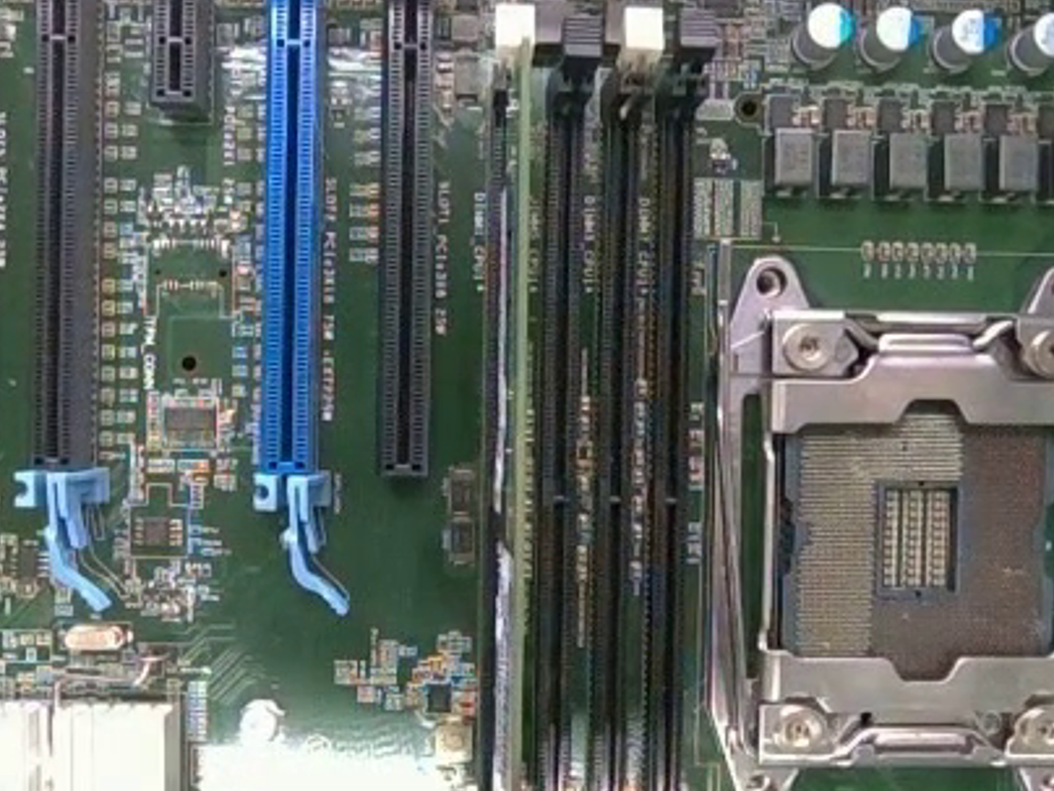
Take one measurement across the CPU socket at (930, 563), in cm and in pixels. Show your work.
Physical span: about 8.4 cm
Edge pixels: (930, 314), (930, 766)
Span in the image = 766 - 314 = 452 px
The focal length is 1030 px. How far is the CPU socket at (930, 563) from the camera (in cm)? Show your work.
Depth = focal length * physical span / span in the image = 1030 * 8.4 / 452 = 19.1 cm
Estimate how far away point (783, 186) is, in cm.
19.1
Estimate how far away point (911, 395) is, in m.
0.186
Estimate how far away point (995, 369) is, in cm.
18.7
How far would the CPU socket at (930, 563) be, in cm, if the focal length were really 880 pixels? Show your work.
Depth = focal length * physical span / span in the image = 880 * 8.4 / 452 = 16.4 cm
